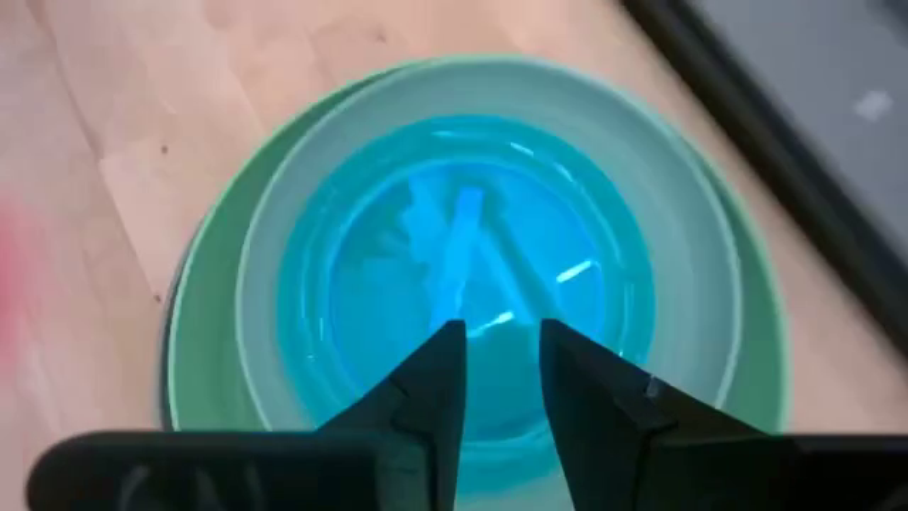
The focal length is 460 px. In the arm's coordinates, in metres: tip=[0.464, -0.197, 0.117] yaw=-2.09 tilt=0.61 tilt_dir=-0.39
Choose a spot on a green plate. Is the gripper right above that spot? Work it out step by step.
Green plate: pixel (206, 392)
Going straight down, the gripper lands at: (498, 352)
Error right in the image ~ -0.123 m
Error up in the image ~ -0.017 m
Image right, in the arm's axes = (cos(yaw), sin(yaw)) = (cos(-2.09), sin(-2.09)) = (-0.496, -0.868)
Image up, in the arm's axes = (-sin(yaw), cos(yaw)) = (0.868, -0.496)
Move = error right * image right + error up * image up = -0.123 * (-0.496, -0.868) + (-0.017) * (0.868, -0.496) = (0.046, 0.115) m
New position = tip + move = (0.464, -0.197) + (0.046, 0.115) = (0.510, -0.082) m
Distance to move = sqrt(0.046**2 + 0.115**2) = 0.124 m
Lined up (within 0.02 m)? 0.124 >= 0.02, so no
